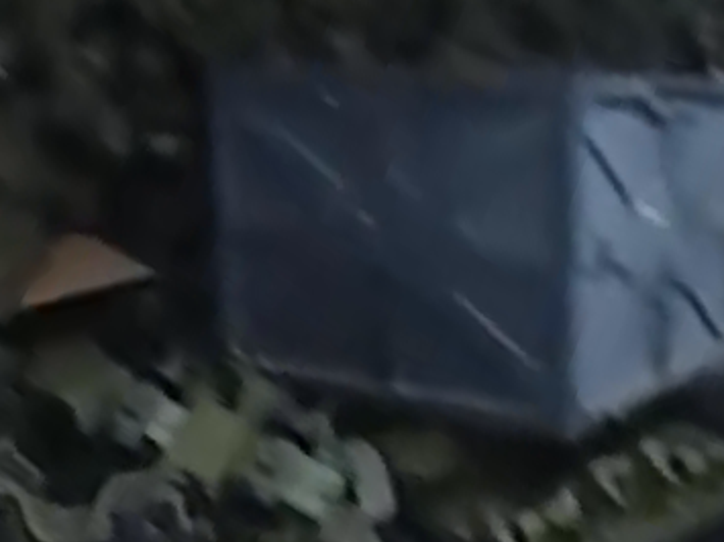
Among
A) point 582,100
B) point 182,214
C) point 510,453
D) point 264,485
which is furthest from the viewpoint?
point 182,214

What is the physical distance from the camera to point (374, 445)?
3.932 ft

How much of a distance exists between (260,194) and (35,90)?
1.031ft

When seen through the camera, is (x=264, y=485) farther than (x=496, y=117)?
No

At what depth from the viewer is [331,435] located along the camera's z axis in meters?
1.089

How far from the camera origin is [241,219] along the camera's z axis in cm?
139.0

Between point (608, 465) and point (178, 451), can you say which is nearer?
point (178, 451)

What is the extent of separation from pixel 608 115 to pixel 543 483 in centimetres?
35.9

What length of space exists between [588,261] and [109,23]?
0.781m

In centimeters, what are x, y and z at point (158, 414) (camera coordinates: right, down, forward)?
(-15.3, 10.8, 99.0)

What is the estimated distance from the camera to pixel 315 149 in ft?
4.182

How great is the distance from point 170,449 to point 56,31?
78.7 centimetres

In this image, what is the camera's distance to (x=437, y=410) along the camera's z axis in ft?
4.111

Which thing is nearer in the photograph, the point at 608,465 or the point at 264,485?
the point at 264,485

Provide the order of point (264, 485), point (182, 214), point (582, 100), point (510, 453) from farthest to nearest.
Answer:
point (182, 214) > point (510, 453) > point (582, 100) > point (264, 485)

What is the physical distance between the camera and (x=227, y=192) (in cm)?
139.6

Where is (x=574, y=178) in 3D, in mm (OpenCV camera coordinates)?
(187, -82, 1118)

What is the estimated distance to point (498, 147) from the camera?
3.876ft

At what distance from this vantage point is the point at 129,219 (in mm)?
1494

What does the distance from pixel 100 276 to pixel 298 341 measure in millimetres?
283

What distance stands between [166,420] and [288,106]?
0.423m

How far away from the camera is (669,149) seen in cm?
120.2

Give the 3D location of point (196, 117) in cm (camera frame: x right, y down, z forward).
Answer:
(-20.5, -19.3, 162.2)
